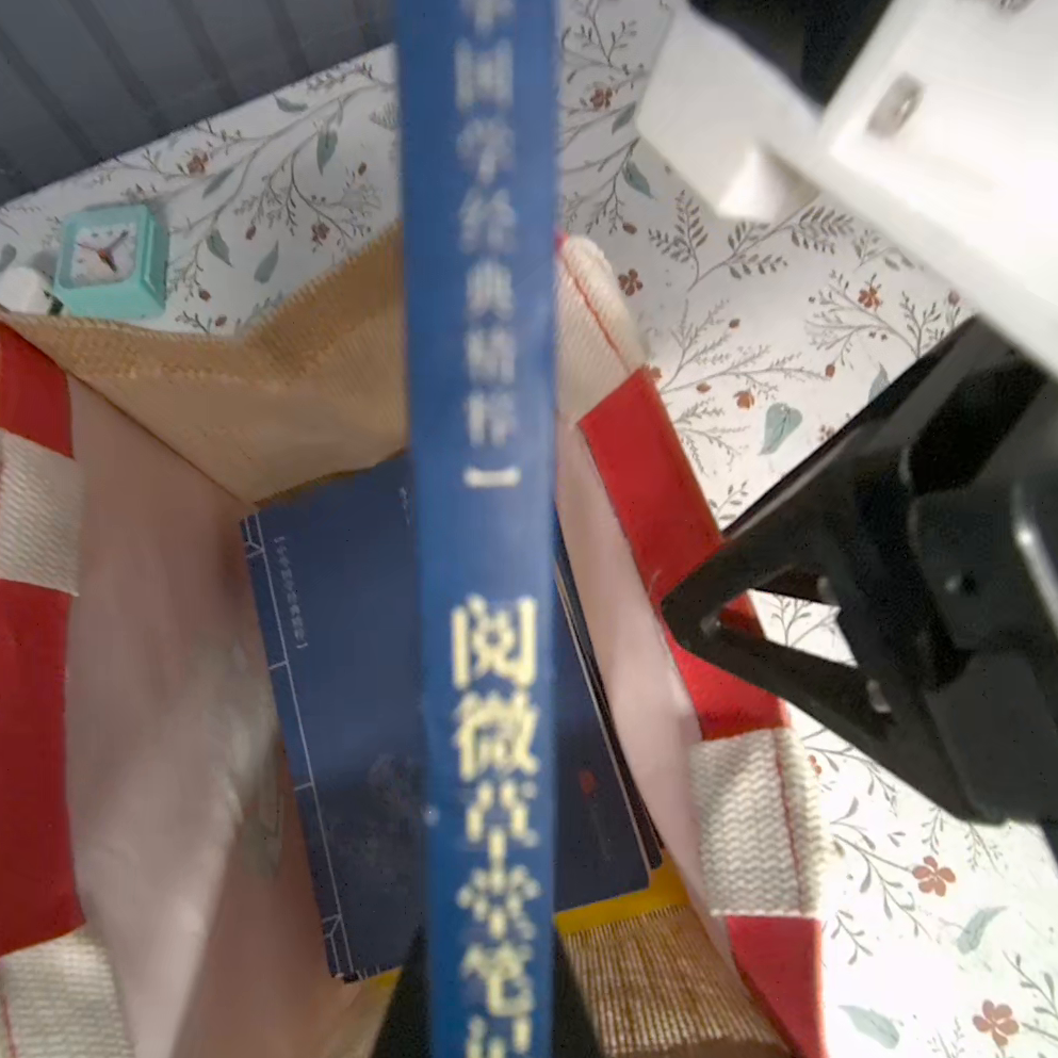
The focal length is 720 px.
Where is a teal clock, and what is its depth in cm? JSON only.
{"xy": [114, 241], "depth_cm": 47.0}
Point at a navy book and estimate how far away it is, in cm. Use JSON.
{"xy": [327, 542], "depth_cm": 31.2}
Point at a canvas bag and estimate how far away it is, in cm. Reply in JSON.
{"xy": [157, 999], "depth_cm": 19.7}
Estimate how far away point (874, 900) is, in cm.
36.0
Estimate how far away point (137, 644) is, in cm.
23.1
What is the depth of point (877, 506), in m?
0.111
